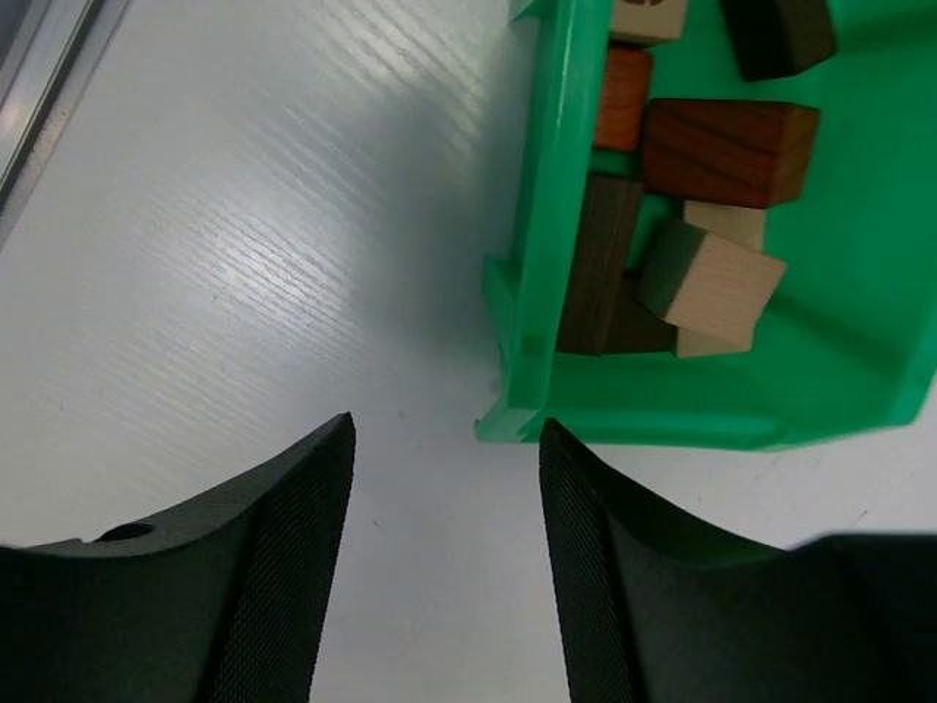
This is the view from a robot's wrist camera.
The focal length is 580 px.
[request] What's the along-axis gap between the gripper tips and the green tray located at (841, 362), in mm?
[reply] Around 32 millimetres
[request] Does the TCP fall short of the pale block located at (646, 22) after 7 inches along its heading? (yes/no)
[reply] No
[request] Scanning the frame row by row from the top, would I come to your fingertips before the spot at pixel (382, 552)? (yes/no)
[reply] Yes
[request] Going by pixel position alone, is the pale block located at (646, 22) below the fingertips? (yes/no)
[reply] No
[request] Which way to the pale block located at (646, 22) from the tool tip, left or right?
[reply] Right
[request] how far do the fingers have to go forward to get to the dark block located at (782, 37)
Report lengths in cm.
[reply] Around 9.5 centimetres
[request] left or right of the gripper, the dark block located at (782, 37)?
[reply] Right
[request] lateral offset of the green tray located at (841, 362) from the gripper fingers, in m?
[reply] Right by 0.123 metres
